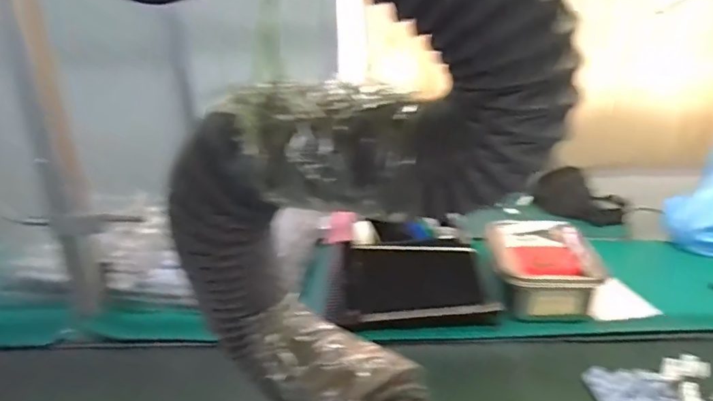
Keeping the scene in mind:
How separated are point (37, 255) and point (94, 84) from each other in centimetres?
40.8

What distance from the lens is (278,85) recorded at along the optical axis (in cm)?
32.9

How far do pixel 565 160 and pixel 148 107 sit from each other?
2.086 meters

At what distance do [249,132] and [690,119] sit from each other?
2.587m

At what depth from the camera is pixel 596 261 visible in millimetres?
836

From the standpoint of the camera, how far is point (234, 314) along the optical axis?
0.444m

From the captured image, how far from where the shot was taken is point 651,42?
2227 millimetres

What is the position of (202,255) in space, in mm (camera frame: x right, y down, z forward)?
(-116, 42, 401)

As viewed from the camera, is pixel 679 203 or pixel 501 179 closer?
pixel 501 179

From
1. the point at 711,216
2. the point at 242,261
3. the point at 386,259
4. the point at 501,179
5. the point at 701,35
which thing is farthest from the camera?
the point at 701,35

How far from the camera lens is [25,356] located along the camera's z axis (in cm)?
97.7

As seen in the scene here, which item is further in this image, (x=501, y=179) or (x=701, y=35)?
(x=701, y=35)

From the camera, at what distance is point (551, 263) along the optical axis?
84.1cm

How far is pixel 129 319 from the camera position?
0.964 metres

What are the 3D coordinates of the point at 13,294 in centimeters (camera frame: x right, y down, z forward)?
(-65.7, 18.2, 104.3)

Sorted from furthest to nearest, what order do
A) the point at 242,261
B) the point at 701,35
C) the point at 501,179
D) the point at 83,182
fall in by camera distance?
the point at 701,35, the point at 83,182, the point at 242,261, the point at 501,179

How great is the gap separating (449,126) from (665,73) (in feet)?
7.971

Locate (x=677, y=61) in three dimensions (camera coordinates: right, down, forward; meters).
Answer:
(1.415, -0.612, 2.225)

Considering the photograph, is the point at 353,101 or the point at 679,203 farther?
the point at 679,203

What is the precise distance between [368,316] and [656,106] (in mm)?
2158

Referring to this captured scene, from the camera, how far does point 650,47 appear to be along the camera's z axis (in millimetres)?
2237

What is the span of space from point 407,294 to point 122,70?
60.3cm

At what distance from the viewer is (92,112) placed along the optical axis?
863mm
